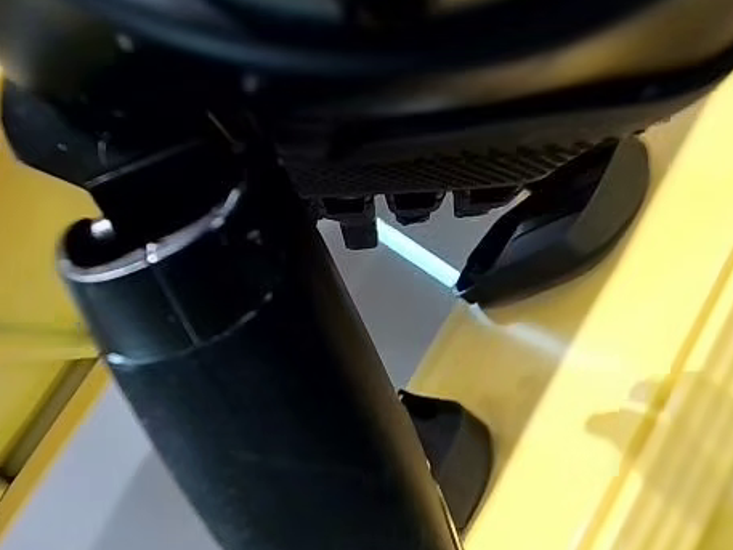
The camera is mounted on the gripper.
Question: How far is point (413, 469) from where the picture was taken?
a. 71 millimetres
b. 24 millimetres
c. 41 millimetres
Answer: a

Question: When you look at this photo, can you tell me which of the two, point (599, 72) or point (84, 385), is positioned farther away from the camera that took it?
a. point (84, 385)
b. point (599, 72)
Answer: a

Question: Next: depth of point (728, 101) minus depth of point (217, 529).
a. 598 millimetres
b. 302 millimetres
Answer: b

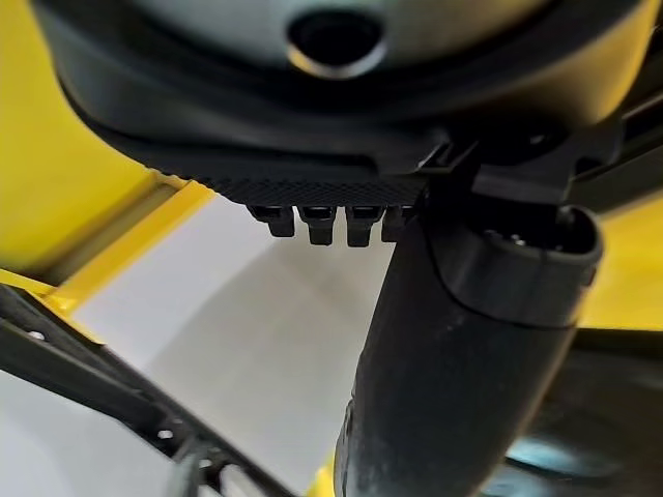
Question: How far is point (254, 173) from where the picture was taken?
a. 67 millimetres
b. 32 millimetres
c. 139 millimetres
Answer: a

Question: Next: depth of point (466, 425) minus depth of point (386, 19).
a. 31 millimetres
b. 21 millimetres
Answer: a

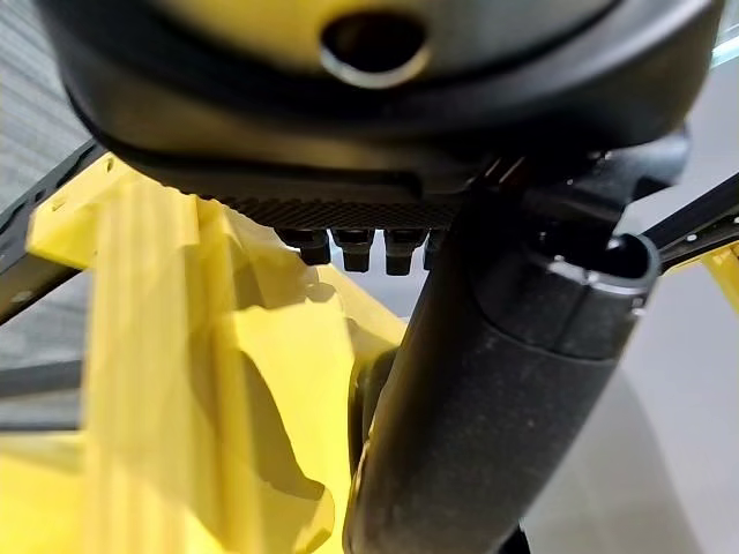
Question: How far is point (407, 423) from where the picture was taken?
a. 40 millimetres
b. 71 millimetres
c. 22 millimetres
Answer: b

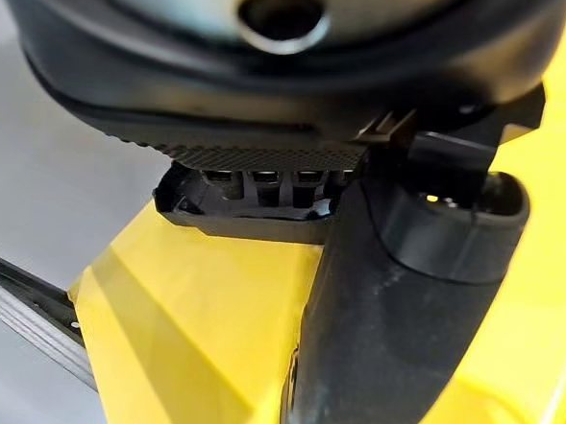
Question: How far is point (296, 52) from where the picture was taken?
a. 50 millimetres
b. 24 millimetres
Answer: a

